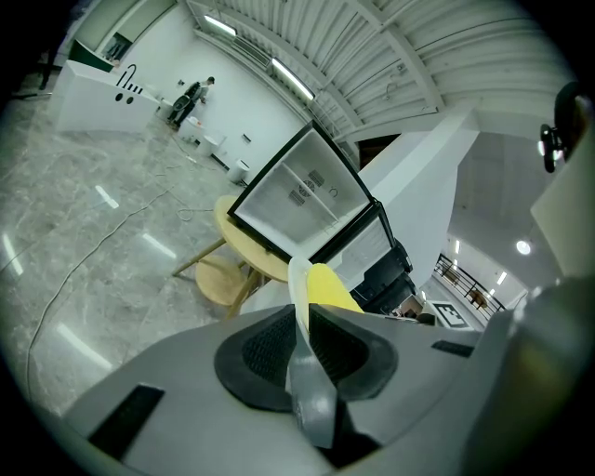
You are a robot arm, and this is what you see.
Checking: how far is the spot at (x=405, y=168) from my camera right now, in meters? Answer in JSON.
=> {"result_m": 0.709}
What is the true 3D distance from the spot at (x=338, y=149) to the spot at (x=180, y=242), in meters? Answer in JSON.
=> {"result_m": 1.334}
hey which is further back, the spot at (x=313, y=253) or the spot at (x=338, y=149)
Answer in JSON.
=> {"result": "spot at (x=313, y=253)"}
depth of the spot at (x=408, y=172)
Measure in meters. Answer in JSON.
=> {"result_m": 0.672}
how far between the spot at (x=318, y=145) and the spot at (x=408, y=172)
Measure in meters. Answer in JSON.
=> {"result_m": 0.608}
